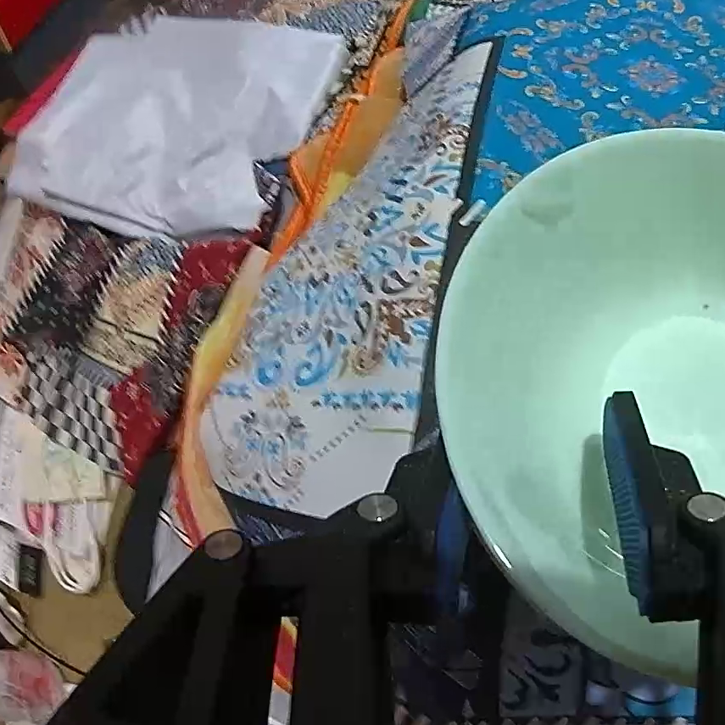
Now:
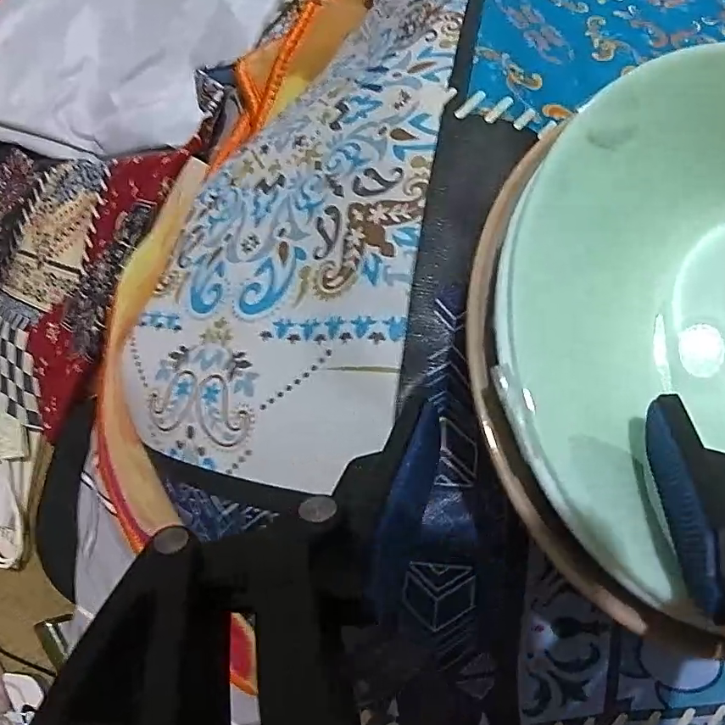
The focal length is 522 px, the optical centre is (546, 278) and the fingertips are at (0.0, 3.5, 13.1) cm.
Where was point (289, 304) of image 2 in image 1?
[333, 379]
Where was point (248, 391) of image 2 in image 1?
[301, 446]
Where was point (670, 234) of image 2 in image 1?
[608, 310]
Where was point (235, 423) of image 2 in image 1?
[292, 470]
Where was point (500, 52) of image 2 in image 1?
[499, 161]
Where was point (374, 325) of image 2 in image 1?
[395, 397]
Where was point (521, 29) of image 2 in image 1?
[519, 134]
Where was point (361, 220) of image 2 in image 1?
[387, 313]
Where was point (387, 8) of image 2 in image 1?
[413, 112]
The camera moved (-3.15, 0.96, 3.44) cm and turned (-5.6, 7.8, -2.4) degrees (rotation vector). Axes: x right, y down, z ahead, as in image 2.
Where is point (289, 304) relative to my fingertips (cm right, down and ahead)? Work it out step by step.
Same point in image 1: (333, 379)
Lens distortion: noticeable, but triangulation still works here
Corrected for the turn = (333, 379) rotated by (5.6, -7.8, 2.4) degrees = (245, 321)
Parallax in x = 245 − 289 = -44 px
Pixels from centre = 245 − 546 = -301 px
Depth = (focal length × move right − pixels from centre × move ahead) ÷ parallax = (522 × (-3.15) − (-301) × 3.44) ÷ (-44) = (-1644.3 − (-1035.44)) ÷ (-44) = -608.86 ÷ (-44) = 13.8 cm
Right of the camera ≈ -7.4 cm
Down from the camera ≈ 0.7 cm
From the fingertips = (right, down, depth) − fingertips = (-7.4, 0.7, 13.8) − (0.0, 3.5, 13.1) = (-7.4, -2.8, 0.7) cm
Between the fingers? no
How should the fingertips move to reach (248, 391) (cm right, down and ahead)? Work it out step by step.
Same point in image 1: (301, 446)
Lens distortion: noticeable, but triangulation still works here
Corrected for the turn = (301, 446) rotated by (5.6, -7.8, 2.4) degrees = (210, 390)
Parallax in x = 210 − 248 = -38 px
Pixels from centre = 210 − 546 = -336 px
Depth = (focal length × move right − pixels from centre × move ahead) ÷ parallax = (522 × (-3.15) − (-336) × 3.44) ÷ (-38) = (-1644.3 − (-1155.84)) ÷ (-38) = -488.46 ÷ (-38) = 12.9 cm
Right of the camera ≈ -8.5 cm
Down from the camera ≈ 3.2 cm
From the fingertips = (right, down, depth) − fingertips = (-8.5, 3.2, 12.9) − (0.0, 3.5, 13.1) = (-8.5, -0.3, -0.2) cm
Between the fingers? no
